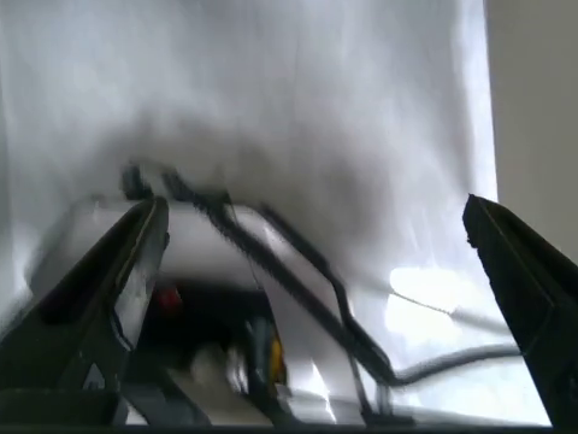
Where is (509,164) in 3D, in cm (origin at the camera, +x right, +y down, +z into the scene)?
(29.2, -6.9, 51.8)

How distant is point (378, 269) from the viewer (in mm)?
697

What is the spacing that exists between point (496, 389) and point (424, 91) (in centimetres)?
54.0

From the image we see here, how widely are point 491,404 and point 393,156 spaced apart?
481 mm

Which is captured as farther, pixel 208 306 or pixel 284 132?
pixel 284 132

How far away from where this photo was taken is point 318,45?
65.8 cm

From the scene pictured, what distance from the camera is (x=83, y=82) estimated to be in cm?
72.9

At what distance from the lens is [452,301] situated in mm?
687

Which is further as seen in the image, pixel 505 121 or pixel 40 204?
pixel 40 204

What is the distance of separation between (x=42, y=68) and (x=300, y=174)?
1.719ft

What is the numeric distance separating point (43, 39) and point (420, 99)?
0.687 metres

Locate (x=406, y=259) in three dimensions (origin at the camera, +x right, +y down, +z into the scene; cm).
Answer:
(20.5, 7.4, 68.8)

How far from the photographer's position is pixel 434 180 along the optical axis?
66.5 cm

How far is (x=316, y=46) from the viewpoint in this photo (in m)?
0.659

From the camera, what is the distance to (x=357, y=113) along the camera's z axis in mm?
667

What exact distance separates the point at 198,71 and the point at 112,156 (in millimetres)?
232

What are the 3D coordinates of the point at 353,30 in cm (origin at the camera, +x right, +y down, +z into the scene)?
(10.6, -30.7, 64.6)

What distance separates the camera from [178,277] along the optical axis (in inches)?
19.93

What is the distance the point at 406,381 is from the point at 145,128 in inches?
26.31

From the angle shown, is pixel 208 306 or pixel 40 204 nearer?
pixel 208 306

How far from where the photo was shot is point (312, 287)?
0.486 meters
